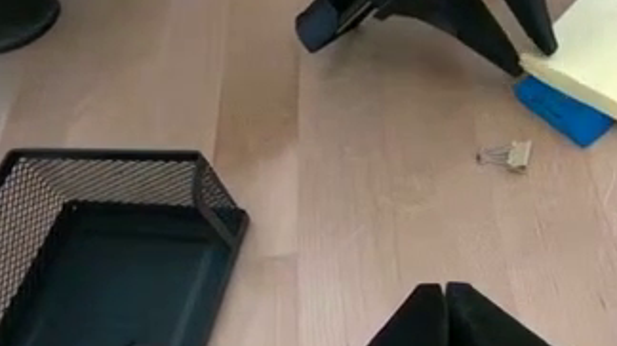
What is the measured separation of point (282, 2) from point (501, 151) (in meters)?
0.188

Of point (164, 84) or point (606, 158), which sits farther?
point (164, 84)

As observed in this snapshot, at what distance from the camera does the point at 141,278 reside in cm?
29.9

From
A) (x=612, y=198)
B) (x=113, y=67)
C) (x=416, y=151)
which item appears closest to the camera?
(x=612, y=198)

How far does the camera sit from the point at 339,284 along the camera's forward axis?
0.890ft

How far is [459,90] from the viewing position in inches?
12.69

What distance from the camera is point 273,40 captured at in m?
0.387

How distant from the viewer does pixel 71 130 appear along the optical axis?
1.261 feet

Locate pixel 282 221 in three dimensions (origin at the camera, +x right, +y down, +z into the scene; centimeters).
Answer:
(-1.1, 2.4, 30.2)

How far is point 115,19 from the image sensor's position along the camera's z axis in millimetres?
443

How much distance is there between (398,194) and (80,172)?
0.151 m

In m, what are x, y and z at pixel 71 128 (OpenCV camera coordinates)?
(-0.138, -0.026, 0.386)

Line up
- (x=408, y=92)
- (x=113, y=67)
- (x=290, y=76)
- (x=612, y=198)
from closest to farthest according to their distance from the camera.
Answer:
1. (x=612, y=198)
2. (x=408, y=92)
3. (x=290, y=76)
4. (x=113, y=67)

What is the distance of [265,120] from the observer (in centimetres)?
34.6

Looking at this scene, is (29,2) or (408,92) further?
(29,2)

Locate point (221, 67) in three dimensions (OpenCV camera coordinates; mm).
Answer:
(-50, -63, 384)

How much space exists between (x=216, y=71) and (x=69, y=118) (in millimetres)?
92

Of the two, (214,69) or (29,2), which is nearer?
(214,69)

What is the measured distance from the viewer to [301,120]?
33.9 cm

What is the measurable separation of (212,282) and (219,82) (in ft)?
0.451

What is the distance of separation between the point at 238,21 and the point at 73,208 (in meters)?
0.157

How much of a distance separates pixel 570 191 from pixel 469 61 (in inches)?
3.94

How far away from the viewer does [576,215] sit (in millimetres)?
260
